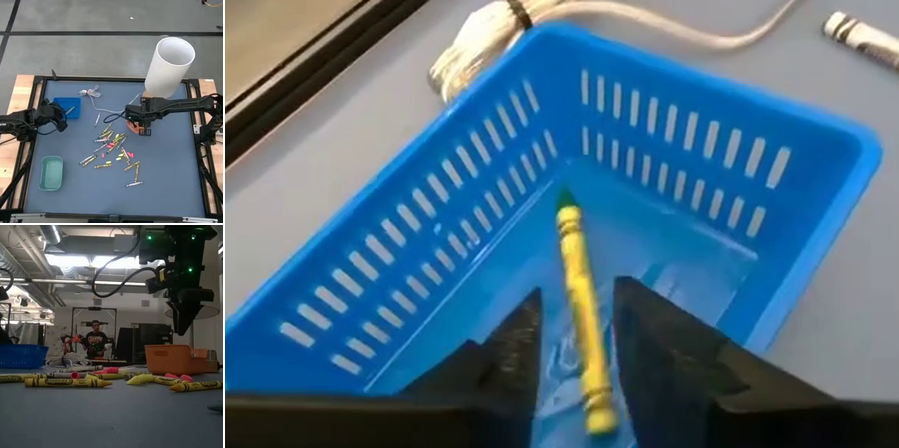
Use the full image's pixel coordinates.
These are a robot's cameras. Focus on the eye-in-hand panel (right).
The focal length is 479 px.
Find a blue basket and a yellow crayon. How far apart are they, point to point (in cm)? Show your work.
Blue basket: pixel (681, 140), depth ≈ 15.5 cm
Yellow crayon: pixel (573, 280), depth ≈ 16.7 cm
Difference in the image plane ≈ 5.8 cm
Depth difference = 16.7 - 15.5 = 1.2 cm
Straight-line distance = √(difference in the image plane² + depth difference²) = √(5.8² + 1.2²) = 5.9 cm
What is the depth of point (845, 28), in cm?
20.5
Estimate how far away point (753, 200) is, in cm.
15.0
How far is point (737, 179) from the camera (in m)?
0.15
